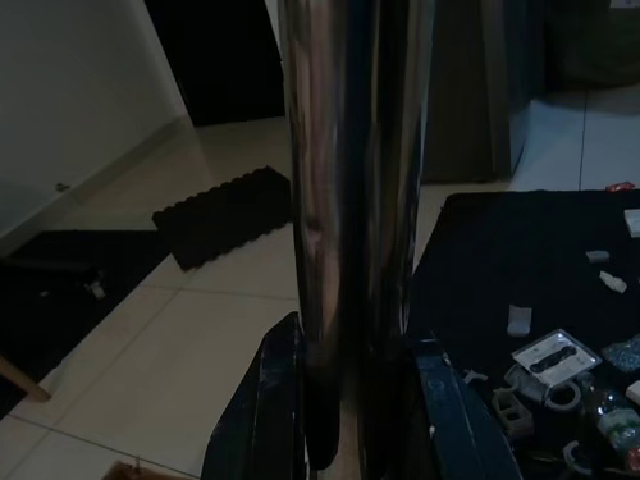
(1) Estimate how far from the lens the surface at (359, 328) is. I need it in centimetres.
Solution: 7.6cm
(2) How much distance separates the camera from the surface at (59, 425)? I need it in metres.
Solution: 1.182m
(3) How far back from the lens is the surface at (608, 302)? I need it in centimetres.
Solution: 108.1cm
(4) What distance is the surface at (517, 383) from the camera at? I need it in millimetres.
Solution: 955mm
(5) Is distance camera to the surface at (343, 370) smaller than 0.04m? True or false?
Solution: false
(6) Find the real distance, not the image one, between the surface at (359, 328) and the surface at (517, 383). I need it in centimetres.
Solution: 98.7cm
